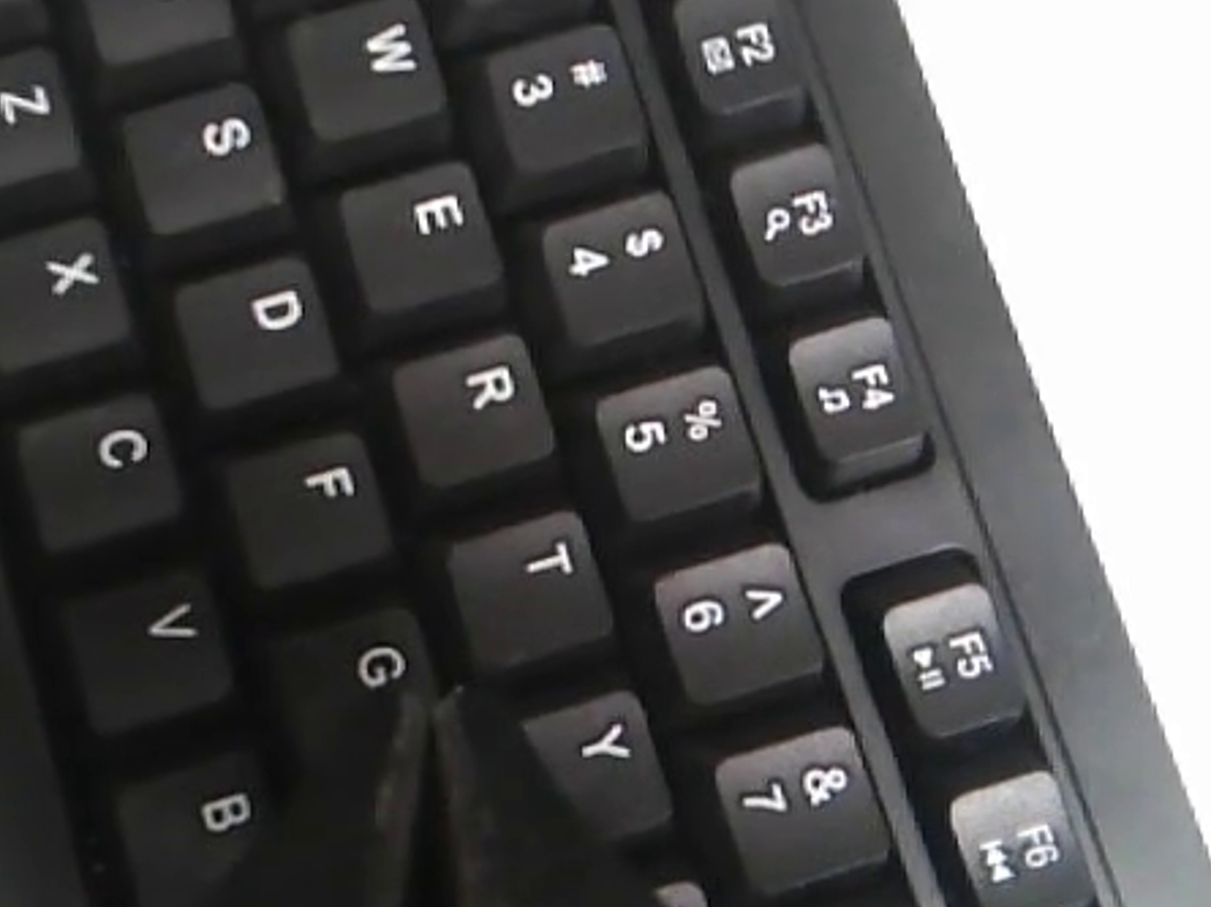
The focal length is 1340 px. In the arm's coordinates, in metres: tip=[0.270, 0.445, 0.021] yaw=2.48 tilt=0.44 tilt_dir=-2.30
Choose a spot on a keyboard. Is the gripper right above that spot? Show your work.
Keyboard: at (180, 314)
Where the gripper would land: (420, 836)
Offset right in the image ≈ -0.026 m
Offset up in the image ≈ 0.052 m
Image right, in the arm's axes = (cos(yaw), sin(yaw)) = (cos(2.48), sin(2.48)) = (-0.789, 0.614)
Image up, in the arm's axes = (-sin(yaw), cos(yaw)) = (-0.614, -0.789)
Move = offset right × image right + offset up × image up = -0.026 × (-0.789, 0.614) + 0.052 × (-0.614, -0.789) = (-0.011, -0.057) m
New position = tip + move = (0.270, 0.445) + (-0.011, -0.057) = (0.259, 0.388) m
Distance to move = √((-0.011)² + (-0.057)²) = 0.058 m
Lined up (within 0.02 m)? 0.058 ≥ 0.02, so no
